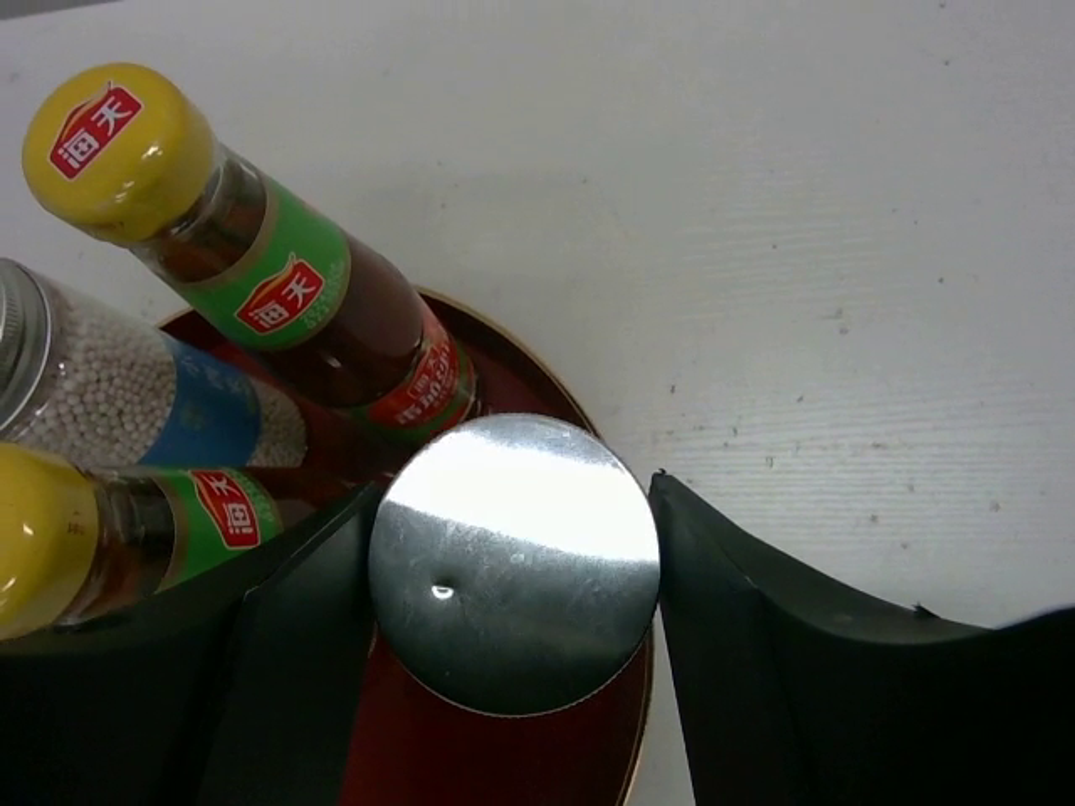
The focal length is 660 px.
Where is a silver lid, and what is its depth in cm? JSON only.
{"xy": [516, 563], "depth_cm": 12.4}
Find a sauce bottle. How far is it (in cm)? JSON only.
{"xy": [125, 160], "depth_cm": 11.8}
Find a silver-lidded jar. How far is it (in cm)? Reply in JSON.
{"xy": [103, 390], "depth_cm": 19.2}
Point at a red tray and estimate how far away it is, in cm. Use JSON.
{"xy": [424, 751], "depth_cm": 26.5}
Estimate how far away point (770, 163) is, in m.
0.305
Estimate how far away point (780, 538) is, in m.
0.265
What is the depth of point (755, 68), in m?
0.319
